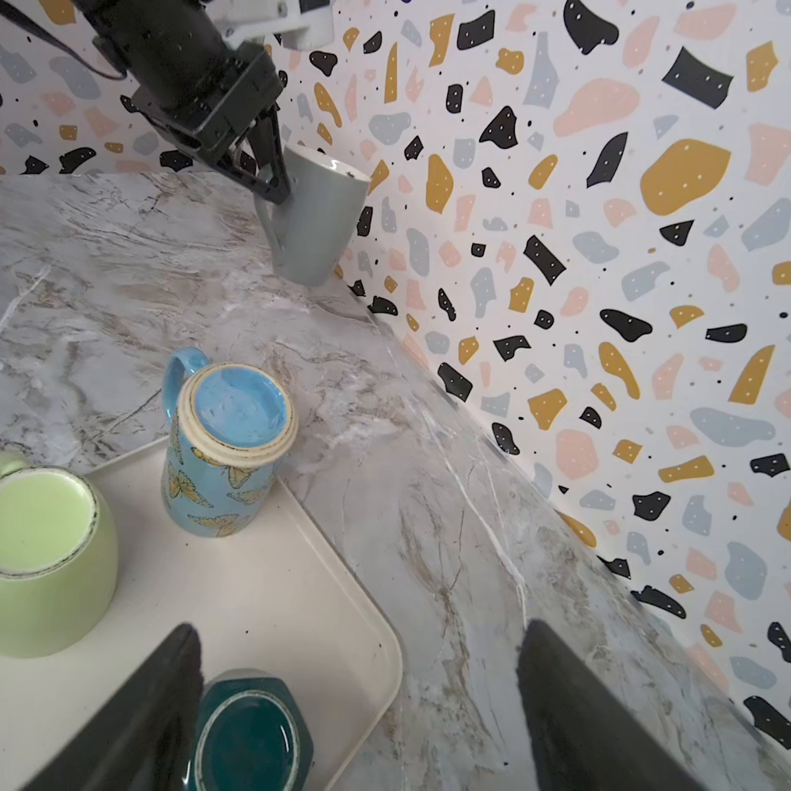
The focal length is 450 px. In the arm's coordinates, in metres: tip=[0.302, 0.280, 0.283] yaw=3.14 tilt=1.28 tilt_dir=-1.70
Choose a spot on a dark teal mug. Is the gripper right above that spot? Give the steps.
Dark teal mug: pixel (250, 728)
Spot straight below the gripper: (221, 761)
Gap right in the picture: about 0.011 m
Gap up in the picture: about 0.012 m
Picture right, in the arm's axes = (cos(yaw), sin(yaw)) = (cos(3.14), sin(3.14)) = (-1.000, 0.002)
Picture up, in the arm's axes = (-sin(yaw), cos(yaw)) = (-0.002, -1.000)
Move = gap right * picture right + gap up * picture up = 0.011 * (-1.000, 0.002) + 0.012 * (-0.002, -1.000) = (-0.011, -0.012) m
New position = tip + move = (0.302, 0.280) + (-0.011, -0.012) = (0.291, 0.268) m
Length of the move = sqrt((-0.011)^2 + (-0.012)^2) = 0.016 m
Lined up (within 0.02 m)? 0.016 < 0.02, so yes
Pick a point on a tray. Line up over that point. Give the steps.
Tray: pixel (320, 602)
Spot straight below the gripper: (221, 761)
Gap right in the picture: about 0.076 m
Gap up in the picture: about 0.113 m
Picture right, in the arm's axes = (cos(yaw), sin(yaw)) = (cos(3.14), sin(3.14)) = (-1.000, 0.002)
Picture up, in the arm's axes = (-sin(yaw), cos(yaw)) = (-0.002, -1.000)
Move = gap right * picture right + gap up * picture up = 0.076 * (-1.000, 0.002) + 0.113 * (-0.002, -1.000) = (-0.076, -0.113) m
New position = tip + move = (0.302, 0.280) + (-0.076, -0.113) = (0.226, 0.167) m
Length of the move = sqrt((-0.076)^2 + (-0.113)^2) = 0.136 m
Lined up before the move (within 0.02 m)? 0.136 >= 0.02, so no
